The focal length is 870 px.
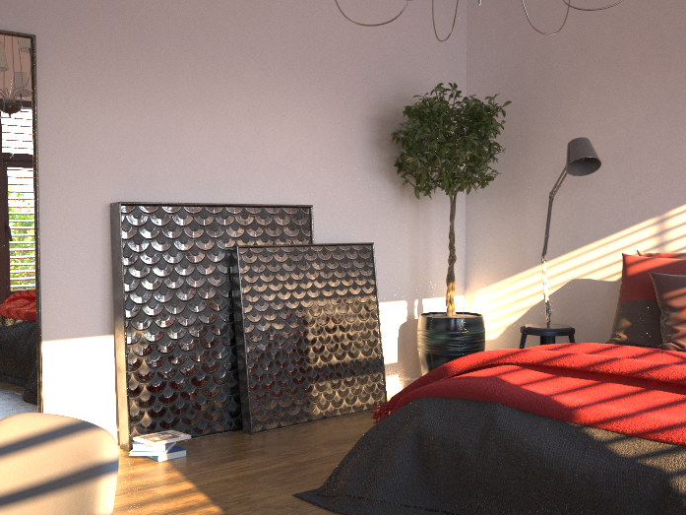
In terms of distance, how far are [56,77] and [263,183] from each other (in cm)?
131

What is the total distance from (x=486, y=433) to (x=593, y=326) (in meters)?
2.54

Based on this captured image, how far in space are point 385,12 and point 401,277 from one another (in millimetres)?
1724

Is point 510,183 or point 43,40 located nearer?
point 43,40

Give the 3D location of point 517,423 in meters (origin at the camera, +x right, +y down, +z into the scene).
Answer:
(0.63, 0.60, 3.12)

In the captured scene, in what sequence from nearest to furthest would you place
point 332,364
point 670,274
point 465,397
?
point 465,397 < point 670,274 < point 332,364

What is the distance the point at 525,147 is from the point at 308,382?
220 centimetres

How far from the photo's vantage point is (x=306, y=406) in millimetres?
4940

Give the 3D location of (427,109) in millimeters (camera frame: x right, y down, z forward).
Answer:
(507, -883, 5218)

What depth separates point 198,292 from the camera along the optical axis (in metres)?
4.64

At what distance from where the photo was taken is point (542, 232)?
574 centimetres

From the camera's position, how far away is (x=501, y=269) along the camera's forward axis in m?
6.00

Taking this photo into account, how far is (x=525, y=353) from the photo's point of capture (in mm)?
3410

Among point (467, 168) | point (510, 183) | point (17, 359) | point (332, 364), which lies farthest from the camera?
point (510, 183)

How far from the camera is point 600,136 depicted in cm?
539

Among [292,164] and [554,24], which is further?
[554,24]

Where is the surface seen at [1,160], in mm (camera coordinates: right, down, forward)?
(-1568, -447, 4031)

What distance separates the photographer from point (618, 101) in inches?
209

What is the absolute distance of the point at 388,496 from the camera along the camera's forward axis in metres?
3.35

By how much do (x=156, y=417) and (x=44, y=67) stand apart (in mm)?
1800

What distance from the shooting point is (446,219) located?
6.09 metres

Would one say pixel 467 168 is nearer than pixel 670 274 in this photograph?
No

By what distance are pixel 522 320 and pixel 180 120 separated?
2.67 metres
